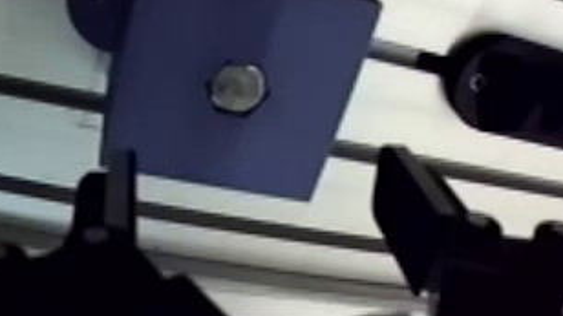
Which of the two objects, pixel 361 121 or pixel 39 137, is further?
pixel 361 121

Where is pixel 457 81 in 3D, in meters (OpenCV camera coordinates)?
(0.079, -0.032, 0.302)

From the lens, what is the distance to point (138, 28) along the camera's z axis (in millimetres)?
201

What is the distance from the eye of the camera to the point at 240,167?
23.3 centimetres

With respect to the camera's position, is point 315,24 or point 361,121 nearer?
point 315,24

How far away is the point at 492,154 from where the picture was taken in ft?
1.116

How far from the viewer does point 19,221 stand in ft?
1.031

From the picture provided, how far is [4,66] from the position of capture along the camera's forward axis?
0.271 m

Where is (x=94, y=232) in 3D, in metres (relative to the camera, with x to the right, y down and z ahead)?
(-0.035, 0.014, 0.129)

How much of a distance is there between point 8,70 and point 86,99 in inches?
1.44

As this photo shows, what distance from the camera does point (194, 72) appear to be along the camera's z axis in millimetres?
212

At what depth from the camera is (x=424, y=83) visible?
312 millimetres

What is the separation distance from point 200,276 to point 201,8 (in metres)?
0.171

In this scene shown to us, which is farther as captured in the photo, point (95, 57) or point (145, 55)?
point (95, 57)

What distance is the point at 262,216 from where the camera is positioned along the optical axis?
334 mm

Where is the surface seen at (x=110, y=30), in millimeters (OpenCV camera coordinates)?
(-64, -49, 258)

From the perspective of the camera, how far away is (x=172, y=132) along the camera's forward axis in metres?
0.221

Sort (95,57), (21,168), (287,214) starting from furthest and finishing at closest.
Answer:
(287,214) → (21,168) → (95,57)

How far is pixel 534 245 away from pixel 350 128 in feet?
0.590

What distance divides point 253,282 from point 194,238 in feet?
0.125

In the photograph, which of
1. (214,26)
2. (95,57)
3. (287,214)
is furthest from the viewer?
(287,214)

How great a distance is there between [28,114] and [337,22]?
0.146 m

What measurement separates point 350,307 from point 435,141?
0.099m
